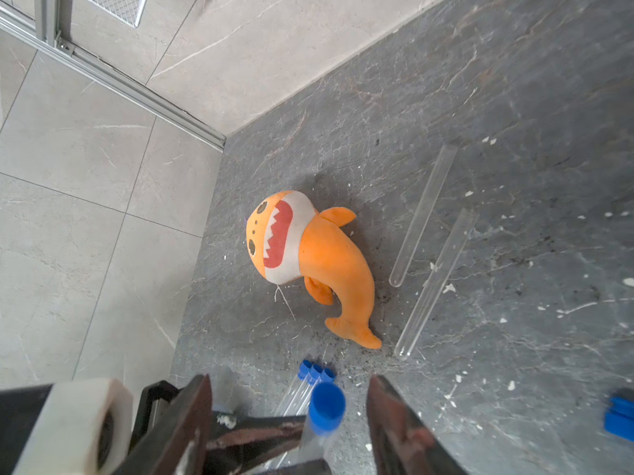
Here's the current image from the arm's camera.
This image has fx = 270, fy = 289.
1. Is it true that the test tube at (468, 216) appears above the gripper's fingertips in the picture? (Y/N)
Y
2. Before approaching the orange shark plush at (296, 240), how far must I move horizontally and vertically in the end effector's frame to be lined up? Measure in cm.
0.3 cm to the right, 7.0 cm down
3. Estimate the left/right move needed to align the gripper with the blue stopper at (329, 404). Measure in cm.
1.6 cm to the right
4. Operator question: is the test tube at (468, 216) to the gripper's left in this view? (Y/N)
N
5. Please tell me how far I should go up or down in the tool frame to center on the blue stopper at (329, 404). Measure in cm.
3.0 cm down
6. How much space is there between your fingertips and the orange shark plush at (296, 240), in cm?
About 23.7 cm
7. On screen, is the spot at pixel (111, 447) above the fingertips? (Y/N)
N
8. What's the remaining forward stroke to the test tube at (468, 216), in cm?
About 18.1 cm
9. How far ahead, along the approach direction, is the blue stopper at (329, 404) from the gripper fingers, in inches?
About 0.5 in
